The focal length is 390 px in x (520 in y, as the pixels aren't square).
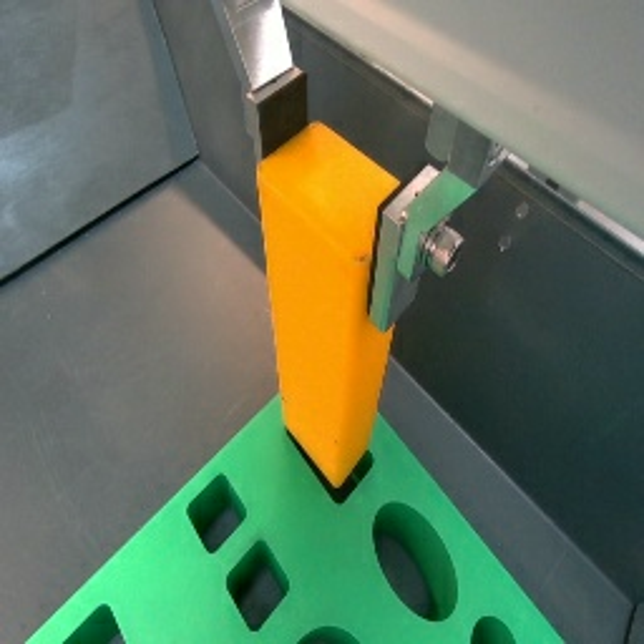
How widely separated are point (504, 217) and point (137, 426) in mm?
291

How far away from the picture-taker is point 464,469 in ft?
1.009

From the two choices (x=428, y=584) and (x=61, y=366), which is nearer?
(x=428, y=584)

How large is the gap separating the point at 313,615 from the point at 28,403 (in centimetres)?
25.2

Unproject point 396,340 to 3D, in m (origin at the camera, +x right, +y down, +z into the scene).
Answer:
(0.071, 0.013, 0.344)

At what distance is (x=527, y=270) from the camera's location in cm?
25.9

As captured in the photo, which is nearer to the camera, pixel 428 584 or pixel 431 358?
pixel 428 584

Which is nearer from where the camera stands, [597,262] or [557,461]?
[597,262]

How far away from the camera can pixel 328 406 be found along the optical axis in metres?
0.190

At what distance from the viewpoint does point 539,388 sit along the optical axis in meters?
0.275

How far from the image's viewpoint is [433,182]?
107 mm

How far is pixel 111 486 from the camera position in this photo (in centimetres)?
28.1

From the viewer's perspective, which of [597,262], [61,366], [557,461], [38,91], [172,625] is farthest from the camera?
[38,91]

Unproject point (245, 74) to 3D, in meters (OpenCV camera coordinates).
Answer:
(-0.023, -0.061, 0.128)

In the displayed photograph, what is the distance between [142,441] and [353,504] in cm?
16.7

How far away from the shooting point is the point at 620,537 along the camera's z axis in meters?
0.266

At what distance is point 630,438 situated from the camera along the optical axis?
0.808 feet

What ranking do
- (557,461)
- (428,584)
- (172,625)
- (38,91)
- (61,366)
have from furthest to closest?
(38,91) > (61,366) > (557,461) > (428,584) > (172,625)

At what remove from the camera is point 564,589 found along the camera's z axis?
10.75 inches

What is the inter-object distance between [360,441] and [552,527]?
6.95 inches

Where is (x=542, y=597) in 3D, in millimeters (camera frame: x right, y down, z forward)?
(158, 144, 270)

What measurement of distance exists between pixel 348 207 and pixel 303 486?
0.155 m
